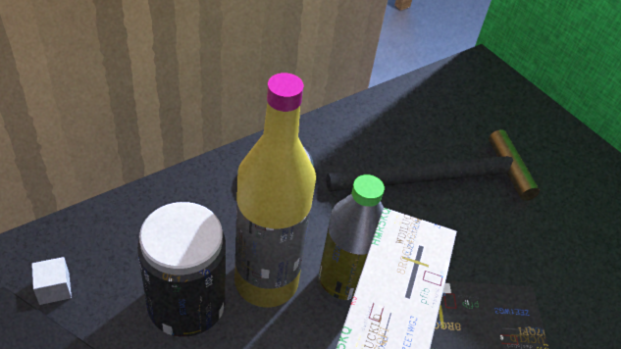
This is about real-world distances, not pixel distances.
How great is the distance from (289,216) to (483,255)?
0.317 m

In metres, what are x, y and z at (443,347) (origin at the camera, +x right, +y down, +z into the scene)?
(0.145, 0.188, 0.712)

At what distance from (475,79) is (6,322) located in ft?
2.505

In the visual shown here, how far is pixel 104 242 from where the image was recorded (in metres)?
0.775

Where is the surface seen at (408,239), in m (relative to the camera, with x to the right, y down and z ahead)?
(0.070, 0.046, 0.465)

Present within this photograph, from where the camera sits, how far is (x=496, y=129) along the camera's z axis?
98.1 cm

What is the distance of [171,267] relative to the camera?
606 mm

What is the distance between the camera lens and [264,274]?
0.691 meters

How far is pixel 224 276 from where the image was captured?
0.676 metres

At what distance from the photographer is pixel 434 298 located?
0.435m

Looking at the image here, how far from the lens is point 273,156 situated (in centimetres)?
58.2

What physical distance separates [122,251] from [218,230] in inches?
7.55

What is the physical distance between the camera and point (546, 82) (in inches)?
40.93

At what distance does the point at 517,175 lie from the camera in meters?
0.890

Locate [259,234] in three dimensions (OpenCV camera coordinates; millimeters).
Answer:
(-51, 60, 640)
